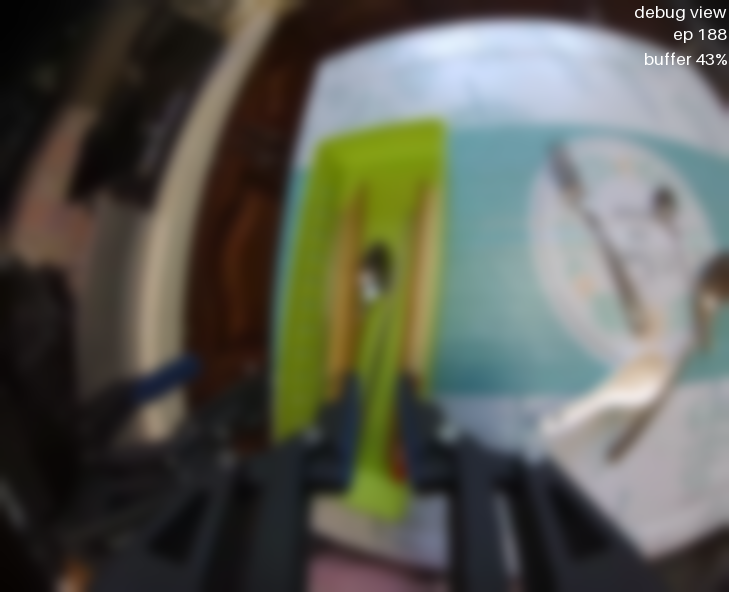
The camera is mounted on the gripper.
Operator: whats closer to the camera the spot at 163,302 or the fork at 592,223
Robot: fork at 592,223
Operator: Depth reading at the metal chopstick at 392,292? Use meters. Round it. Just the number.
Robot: 0.21
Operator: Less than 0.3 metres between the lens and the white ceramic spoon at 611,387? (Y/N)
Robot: Y.
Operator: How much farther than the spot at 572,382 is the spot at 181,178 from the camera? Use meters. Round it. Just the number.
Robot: 0.09
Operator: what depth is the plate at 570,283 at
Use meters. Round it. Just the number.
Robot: 0.16
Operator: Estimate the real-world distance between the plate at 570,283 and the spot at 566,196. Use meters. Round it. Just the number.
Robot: 0.07
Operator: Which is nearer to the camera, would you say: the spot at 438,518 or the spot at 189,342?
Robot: spot at 438,518
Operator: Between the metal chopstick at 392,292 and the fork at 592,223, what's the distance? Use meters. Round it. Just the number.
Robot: 0.17
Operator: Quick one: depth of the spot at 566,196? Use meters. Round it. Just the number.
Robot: 0.17
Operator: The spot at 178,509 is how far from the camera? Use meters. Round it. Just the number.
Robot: 0.04
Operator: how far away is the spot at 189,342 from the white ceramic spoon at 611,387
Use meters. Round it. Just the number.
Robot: 0.41
